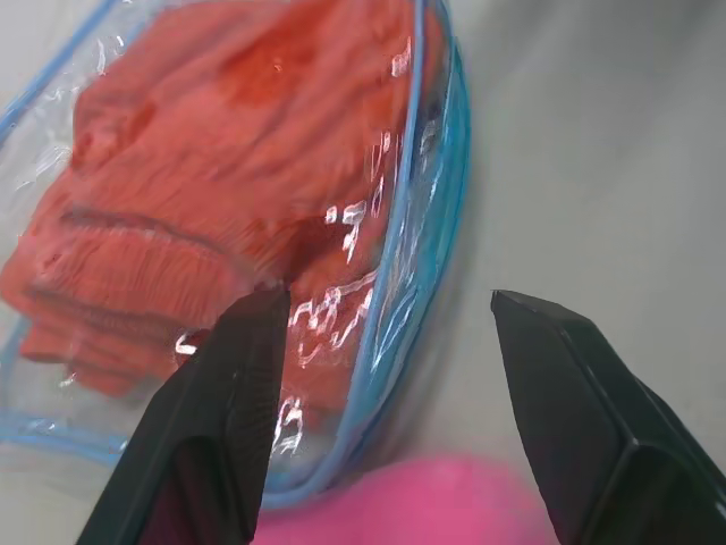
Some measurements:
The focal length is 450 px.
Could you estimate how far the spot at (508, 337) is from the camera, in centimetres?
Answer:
9 centimetres
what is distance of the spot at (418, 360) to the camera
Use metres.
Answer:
0.17 metres
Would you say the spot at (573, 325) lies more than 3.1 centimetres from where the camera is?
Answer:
Yep
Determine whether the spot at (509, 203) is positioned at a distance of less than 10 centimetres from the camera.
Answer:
Nope
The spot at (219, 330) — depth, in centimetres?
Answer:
8 centimetres
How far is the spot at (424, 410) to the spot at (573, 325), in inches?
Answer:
4 inches
